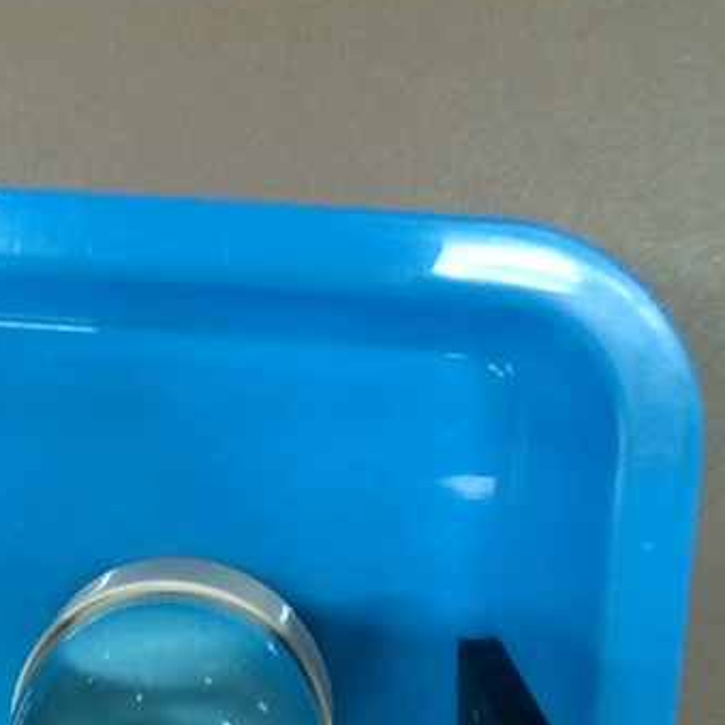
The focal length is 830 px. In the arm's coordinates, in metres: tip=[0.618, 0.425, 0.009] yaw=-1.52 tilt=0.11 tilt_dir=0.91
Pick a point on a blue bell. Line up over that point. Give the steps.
Blue bell: at (172, 715)
Spot straight below the gripper: (213, 655)
Gap right in the picture ≈ -0.003 m
Gap up in the picture ≈ 0.000 m
Picture right, in the arm's axes = (cos(yaw), sin(yaw)) = (cos(-1.52), sin(-1.52)) = (0.051, -0.999)
Picture up, in the arm's axes = (-sin(yaw), cos(yaw)) = (0.999, 0.051)
Move = gap right × picture right + gap up × picture up = -0.003 × (0.051, -0.999) + 0.000 × (0.999, 0.051) = (0.000, 0.003) m
Goal = tip + move = (0.618, 0.425) + (0.000, 0.003) = (0.618, 0.428) m
Length of the move = √(0.000² + 0.003²) = 0.003 m
Already lined up (within 0.02 m)? 0.003 < 0.02, so yes
